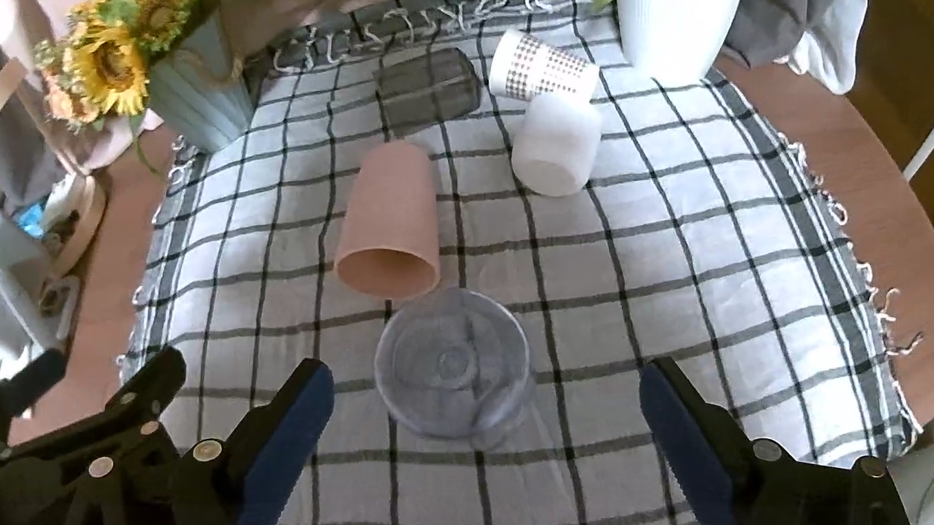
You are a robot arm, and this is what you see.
How long is the pink cup near (x=394, y=168) in reality? Answer: 11.9 cm.
Hey, how wide's the pink cup near (x=394, y=168)? Answer: 6.7 cm.
With the gripper opened to 9 cm, will the white cup near (x=557, y=137) fit between the fingers? Reply YES or NO. Answer: YES.
What is the distance between the white plant pot near (x=676, y=7) and the pink cup near (x=394, y=168), measured point to point? Answer: 30.3 cm.
How far away from the viewer does the pink cup near (x=394, y=168) sit? Answer: 30.8 cm.
